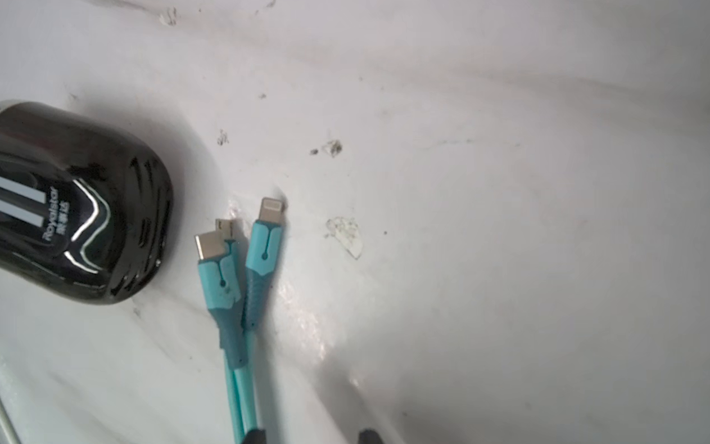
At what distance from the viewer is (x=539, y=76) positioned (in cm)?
9.8

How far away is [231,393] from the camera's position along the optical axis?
0.383 ft

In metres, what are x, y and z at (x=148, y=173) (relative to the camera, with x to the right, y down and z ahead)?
(-0.065, -0.014, 0.112)

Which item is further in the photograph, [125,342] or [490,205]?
[125,342]

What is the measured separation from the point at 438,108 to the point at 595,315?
0.060m

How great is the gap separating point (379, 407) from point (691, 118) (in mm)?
97

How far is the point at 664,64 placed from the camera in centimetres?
9.2

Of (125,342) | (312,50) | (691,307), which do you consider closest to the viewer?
(691,307)

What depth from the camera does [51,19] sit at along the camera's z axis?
0.459 ft

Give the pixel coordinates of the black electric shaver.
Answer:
(64, 206)

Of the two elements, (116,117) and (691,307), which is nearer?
(691,307)

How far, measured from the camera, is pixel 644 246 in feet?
0.306

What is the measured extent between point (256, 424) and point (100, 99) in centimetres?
12.3

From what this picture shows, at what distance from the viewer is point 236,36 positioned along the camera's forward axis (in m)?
0.118

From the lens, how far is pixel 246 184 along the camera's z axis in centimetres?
11.9

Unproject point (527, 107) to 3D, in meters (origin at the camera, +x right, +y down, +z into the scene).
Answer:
(0.041, -0.025, 0.099)

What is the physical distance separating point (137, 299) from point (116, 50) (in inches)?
3.36

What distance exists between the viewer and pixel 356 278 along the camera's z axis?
0.110 meters
